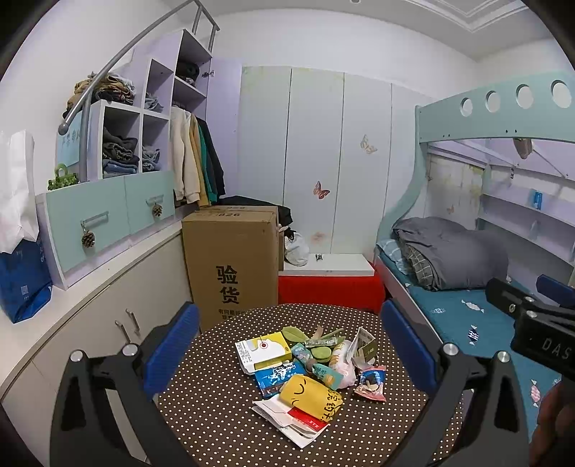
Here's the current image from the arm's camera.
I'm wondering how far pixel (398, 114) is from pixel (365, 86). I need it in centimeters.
Around 33.6 cm.
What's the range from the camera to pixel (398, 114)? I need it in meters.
1.383 m or so.
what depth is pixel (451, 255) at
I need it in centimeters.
It's about 108.9 cm away.
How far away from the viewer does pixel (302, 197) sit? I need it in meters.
Close to 1.633 m.
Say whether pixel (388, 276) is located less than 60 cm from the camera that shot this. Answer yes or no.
No
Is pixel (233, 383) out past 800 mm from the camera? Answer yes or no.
No
